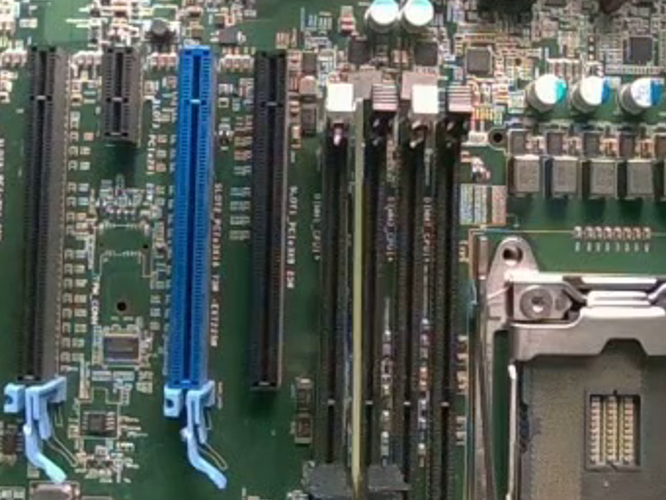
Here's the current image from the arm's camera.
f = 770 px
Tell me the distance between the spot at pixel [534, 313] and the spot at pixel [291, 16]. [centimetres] 10.6
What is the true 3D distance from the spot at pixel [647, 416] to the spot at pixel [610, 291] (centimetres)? 3.6
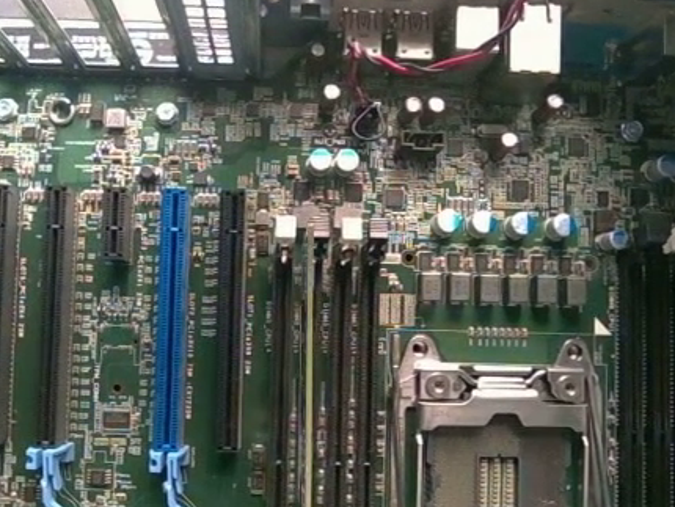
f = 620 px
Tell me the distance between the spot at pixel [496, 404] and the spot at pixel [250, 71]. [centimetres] 14.6
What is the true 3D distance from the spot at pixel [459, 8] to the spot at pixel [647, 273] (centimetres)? 11.6
